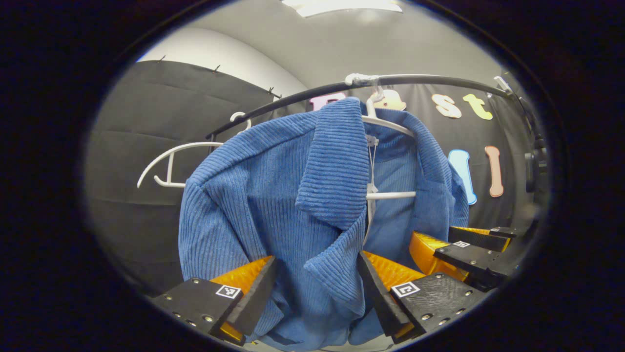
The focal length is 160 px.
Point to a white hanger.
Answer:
[388, 124]

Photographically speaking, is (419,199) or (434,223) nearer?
(434,223)

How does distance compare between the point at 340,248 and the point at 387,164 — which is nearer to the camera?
the point at 340,248

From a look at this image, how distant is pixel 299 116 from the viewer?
147mm

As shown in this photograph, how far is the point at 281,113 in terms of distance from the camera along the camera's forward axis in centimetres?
115.8

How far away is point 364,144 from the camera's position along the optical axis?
0.394ft

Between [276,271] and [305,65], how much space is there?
2.651 m

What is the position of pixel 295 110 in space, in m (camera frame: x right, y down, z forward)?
(-0.130, -0.600, 1.108)

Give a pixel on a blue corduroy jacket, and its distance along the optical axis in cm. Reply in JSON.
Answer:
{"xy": [273, 195], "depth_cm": 13.2}

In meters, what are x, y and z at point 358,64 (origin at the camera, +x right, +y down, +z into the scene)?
(0.674, -1.878, 1.610)

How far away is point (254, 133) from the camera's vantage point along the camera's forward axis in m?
0.138

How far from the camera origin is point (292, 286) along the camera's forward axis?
0.116 meters

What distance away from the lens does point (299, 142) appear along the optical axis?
14.2cm

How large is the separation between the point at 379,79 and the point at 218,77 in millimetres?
1260

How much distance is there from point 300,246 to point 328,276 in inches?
1.66

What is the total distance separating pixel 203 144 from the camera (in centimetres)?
24.2

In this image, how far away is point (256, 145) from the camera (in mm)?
137

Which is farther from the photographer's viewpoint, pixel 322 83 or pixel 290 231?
pixel 322 83

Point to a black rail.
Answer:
(429, 78)

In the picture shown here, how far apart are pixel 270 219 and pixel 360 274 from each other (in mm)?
95
